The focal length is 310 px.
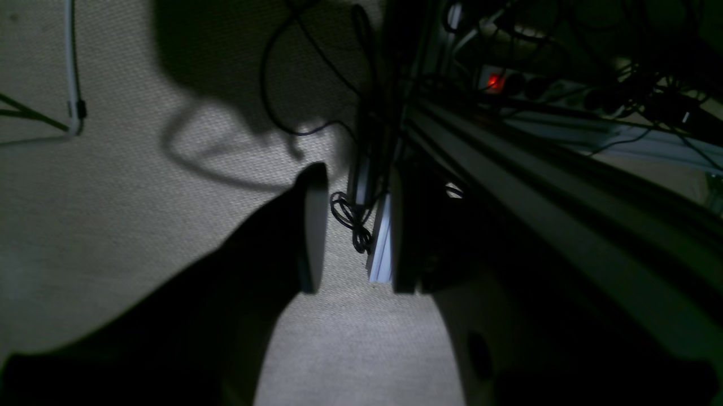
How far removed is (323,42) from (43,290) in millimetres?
962

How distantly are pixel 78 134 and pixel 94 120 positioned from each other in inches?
2.08

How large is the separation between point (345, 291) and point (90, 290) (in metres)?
0.672

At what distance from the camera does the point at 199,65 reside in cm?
59.9

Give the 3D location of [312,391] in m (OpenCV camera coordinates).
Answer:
(-0.173, 0.583, 0.960)

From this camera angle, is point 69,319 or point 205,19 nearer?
point 205,19

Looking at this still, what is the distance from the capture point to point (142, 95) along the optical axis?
61.6 cm

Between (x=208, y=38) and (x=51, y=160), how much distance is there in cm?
45.4

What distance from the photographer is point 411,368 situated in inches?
36.66

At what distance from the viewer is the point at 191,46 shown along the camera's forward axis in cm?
58.6

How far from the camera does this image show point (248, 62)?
0.600 m

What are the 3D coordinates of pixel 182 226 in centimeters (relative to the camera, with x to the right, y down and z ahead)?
(-44.3, 4.8, 73.1)

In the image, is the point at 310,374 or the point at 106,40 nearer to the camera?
the point at 106,40

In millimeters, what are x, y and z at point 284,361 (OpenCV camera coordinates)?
(-247, 460, 907)

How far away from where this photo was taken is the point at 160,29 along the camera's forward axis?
0.573 m

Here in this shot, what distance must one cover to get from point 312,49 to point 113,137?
46.1cm

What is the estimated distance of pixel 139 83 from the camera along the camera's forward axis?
608mm

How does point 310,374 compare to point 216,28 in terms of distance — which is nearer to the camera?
point 216,28

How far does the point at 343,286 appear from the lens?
80.6cm

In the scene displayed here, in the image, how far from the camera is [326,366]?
0.916 meters

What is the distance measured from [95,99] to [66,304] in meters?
0.582
